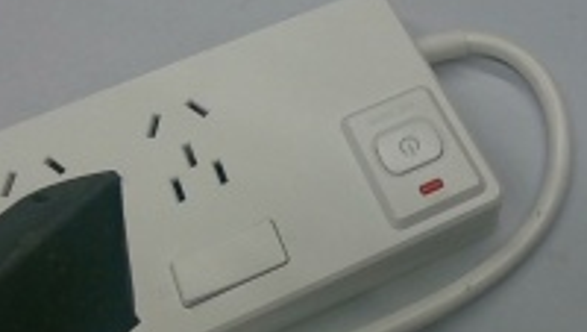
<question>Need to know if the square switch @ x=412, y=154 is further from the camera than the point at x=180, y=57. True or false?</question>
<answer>false</answer>
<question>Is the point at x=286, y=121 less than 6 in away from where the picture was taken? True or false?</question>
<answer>false</answer>
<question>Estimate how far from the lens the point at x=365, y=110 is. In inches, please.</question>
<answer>7.4</answer>
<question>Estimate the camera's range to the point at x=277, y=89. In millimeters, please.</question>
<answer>196</answer>
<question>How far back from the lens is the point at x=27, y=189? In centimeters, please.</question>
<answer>19.4</answer>
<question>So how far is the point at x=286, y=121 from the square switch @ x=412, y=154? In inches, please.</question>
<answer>1.5</answer>
